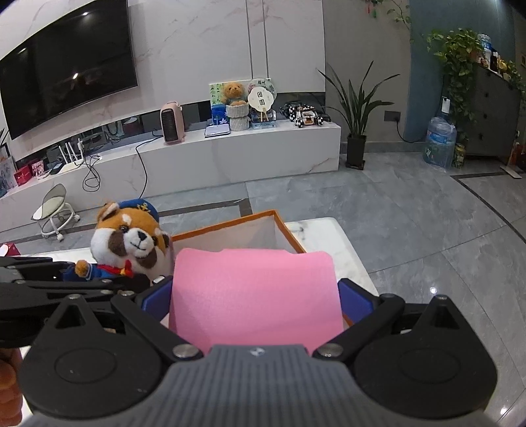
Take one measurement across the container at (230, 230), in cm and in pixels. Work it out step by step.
True size ≈ 13.8 cm
Edge pixels: (179, 234), (291, 231)
Size in the image = sqrt((291 - 179)^2 + (234 - 231)^2) = 112 px
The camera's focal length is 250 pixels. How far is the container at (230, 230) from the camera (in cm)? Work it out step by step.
Distance = focal length * true size / size in the image = 250 * 13.8 / 112 = 30.8 cm
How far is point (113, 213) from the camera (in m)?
0.18
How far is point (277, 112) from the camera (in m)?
1.55
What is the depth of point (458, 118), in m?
1.43
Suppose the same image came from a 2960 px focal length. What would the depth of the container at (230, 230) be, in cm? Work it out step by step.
Distance = focal length * true size / size in the image = 2960 * 13.8 / 112 = 364.7 cm
